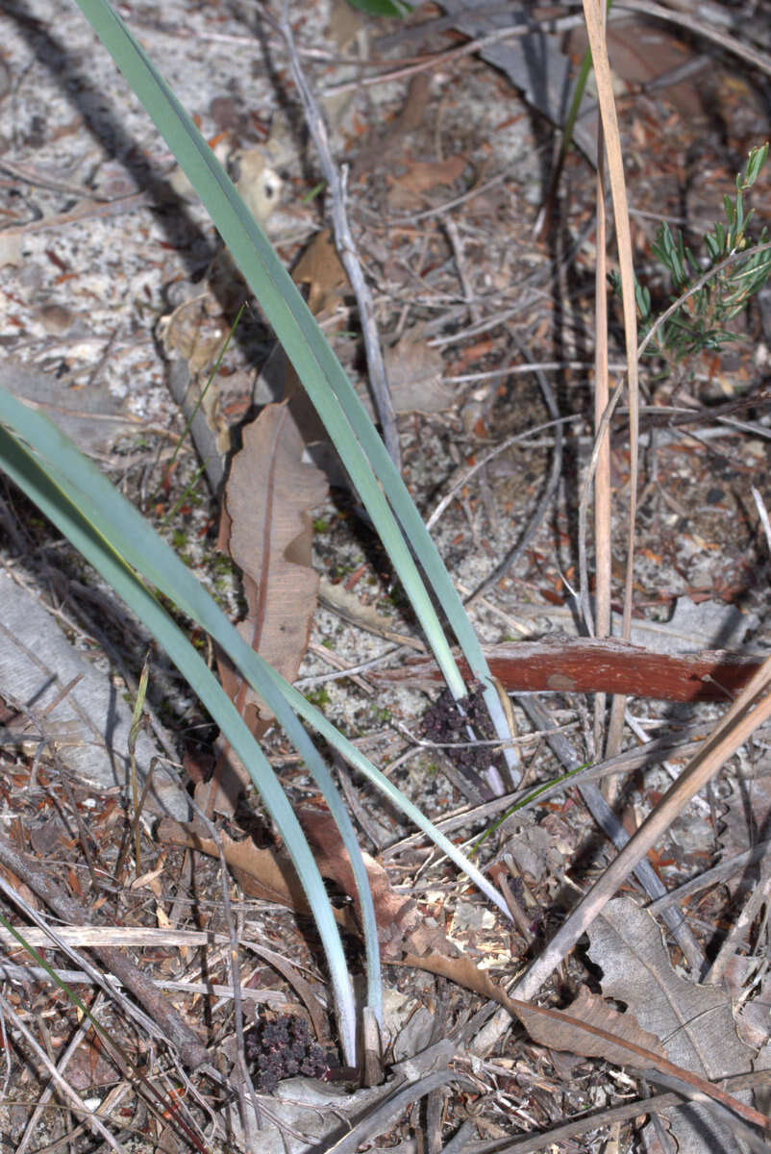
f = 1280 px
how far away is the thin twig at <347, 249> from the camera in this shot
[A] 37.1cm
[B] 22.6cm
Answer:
[A]
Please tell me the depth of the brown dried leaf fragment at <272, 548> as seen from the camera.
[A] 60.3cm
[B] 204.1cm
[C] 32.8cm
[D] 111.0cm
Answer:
[C]
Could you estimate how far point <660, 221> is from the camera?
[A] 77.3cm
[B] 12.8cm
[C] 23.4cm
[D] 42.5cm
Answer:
[D]
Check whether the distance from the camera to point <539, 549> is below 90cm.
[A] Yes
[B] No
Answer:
[A]
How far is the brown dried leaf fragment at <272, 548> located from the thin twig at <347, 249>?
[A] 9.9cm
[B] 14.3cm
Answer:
[A]
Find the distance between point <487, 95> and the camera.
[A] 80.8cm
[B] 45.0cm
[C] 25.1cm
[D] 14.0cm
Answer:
[B]
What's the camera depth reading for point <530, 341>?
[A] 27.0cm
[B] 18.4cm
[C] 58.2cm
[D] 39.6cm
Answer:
[D]
